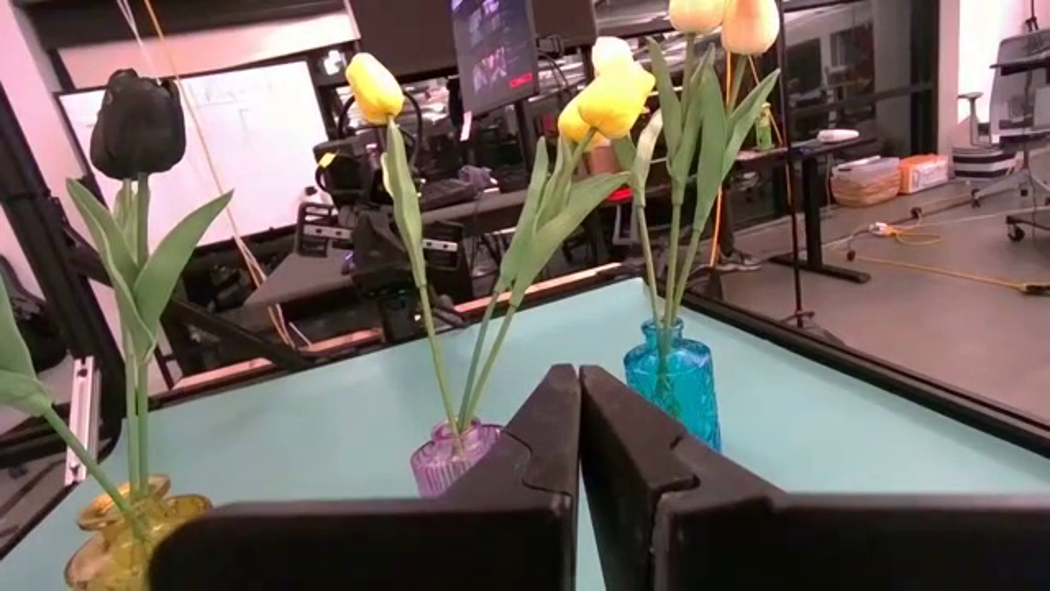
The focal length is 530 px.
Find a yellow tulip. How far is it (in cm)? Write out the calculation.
Position in the image: (748, 27)
Edge pixels: (722, 27), (778, 27)
Size in pixels = 778 - 722 = 56 px
Real size: about 3.3 cm
Depth = focal length * real size / size in pixels = 530 * 3.3 / 56 = 31.2 cm
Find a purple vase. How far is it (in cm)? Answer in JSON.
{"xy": [443, 462], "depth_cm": 34.0}
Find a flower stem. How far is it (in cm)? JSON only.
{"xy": [53, 417], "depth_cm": 25.6}
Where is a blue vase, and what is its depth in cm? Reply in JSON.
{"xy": [676, 386], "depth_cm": 37.3}
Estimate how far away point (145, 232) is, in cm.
27.7
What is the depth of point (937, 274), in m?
2.898
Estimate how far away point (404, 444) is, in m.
0.499
